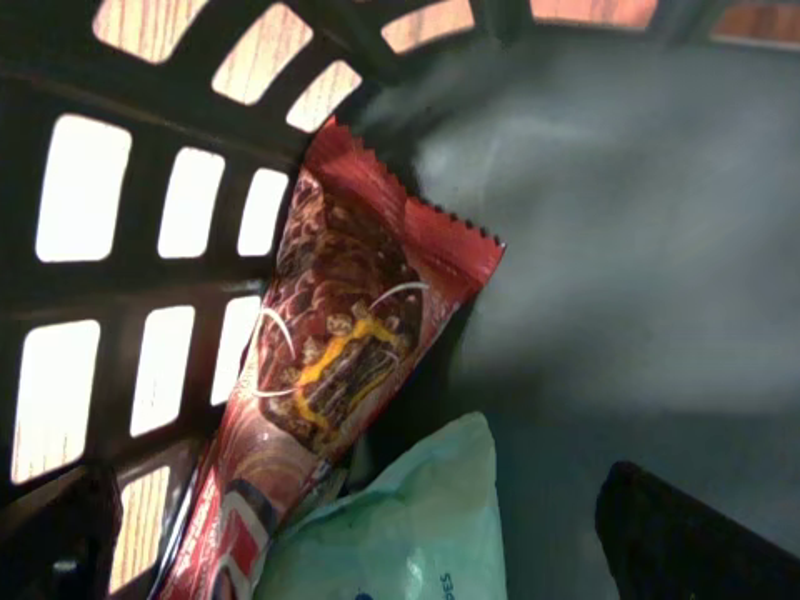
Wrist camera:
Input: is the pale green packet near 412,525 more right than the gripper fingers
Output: yes
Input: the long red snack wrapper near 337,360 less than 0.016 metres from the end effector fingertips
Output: no
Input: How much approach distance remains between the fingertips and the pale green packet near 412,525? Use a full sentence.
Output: Moving straight along its axis, the tool tip reaches the level of the pale green packet near 412,525 after 1.6 centimetres.
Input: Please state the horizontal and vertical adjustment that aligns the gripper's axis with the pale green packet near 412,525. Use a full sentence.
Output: To line the gripper up with the pale green packet near 412,525 in its own frame, it should move 1.4 centimetres right and 2.6 centimetres down.
